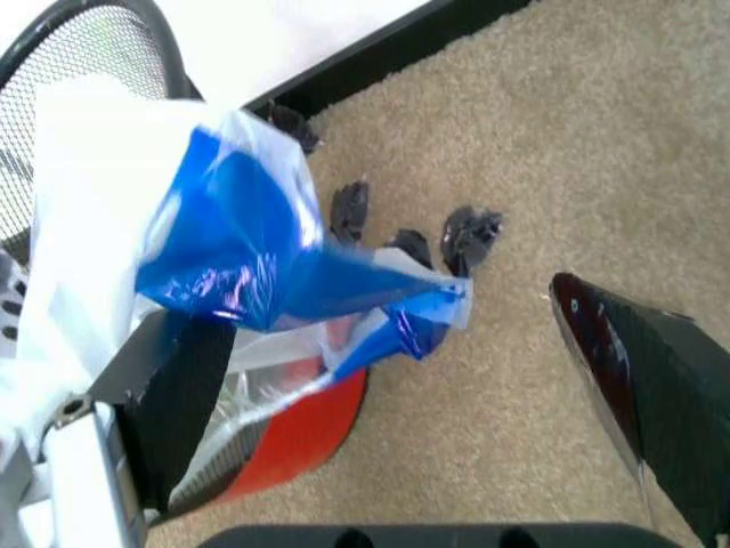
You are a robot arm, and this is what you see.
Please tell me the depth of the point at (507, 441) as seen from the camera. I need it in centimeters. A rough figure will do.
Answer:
The depth is 31 centimeters.
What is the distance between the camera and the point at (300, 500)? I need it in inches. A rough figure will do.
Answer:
It's 14 inches away.
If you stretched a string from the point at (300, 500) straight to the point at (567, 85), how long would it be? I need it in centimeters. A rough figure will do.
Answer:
Around 40 centimeters.
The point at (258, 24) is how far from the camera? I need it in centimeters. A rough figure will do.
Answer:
Approximately 38 centimeters.
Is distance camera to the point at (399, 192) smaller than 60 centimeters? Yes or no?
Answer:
yes
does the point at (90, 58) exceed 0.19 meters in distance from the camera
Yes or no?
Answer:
yes
